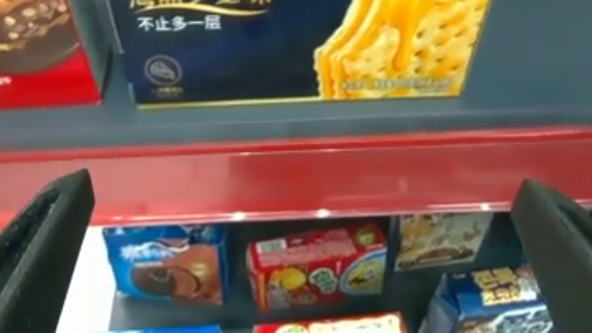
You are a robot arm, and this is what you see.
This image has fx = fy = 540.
Of the surface at x=281, y=255 and the surface at x=324, y=116, the more distant from the viewpoint is the surface at x=281, y=255.
Taking depth into account, the surface at x=182, y=108 and the surface at x=106, y=153 are 3.9 cm apart.
The camera is separated from the surface at x=182, y=108 by 24.4 cm.
From where the picture was taken, the surface at x=463, y=25 is about 22.8 cm away.
From where the picture was taken, the surface at x=106, y=153 is about 23.3 cm away.
The Euclidean distance from the surface at x=281, y=255 to the surface at x=324, y=116 measures 31.3 cm.
